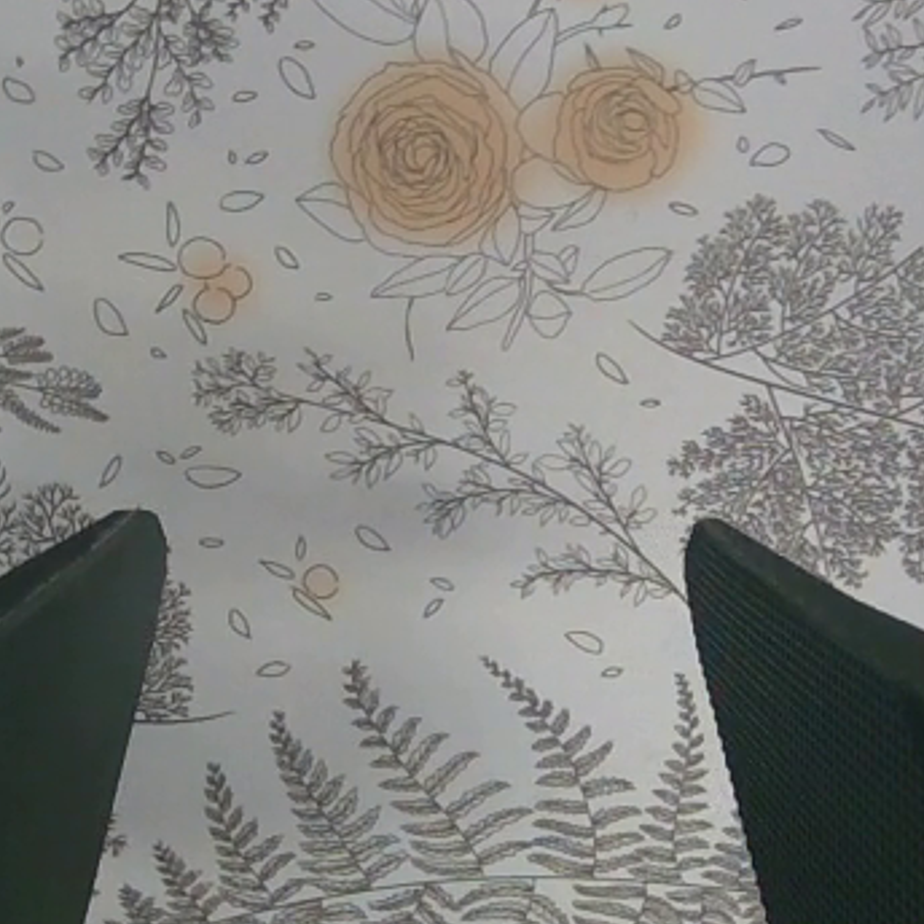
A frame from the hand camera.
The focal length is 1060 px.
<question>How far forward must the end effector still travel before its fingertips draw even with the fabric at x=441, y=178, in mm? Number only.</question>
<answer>97</answer>
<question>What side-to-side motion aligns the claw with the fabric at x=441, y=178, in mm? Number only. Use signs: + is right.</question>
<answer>+4</answer>
